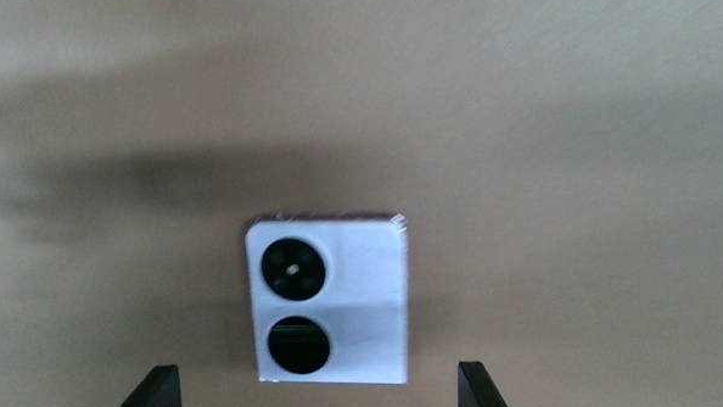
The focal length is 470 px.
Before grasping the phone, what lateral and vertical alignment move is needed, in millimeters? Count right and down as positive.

(+1, -20)

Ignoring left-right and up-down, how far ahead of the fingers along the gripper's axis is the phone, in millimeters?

55

